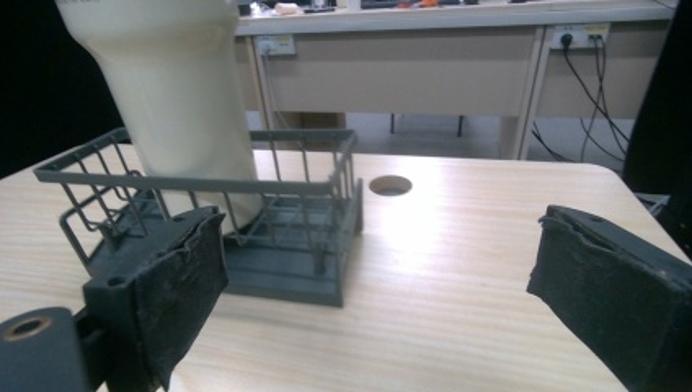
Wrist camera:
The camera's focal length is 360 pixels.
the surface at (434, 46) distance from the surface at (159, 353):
155.5cm
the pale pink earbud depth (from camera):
not found
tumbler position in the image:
(172, 90)
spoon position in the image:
no spoon visible
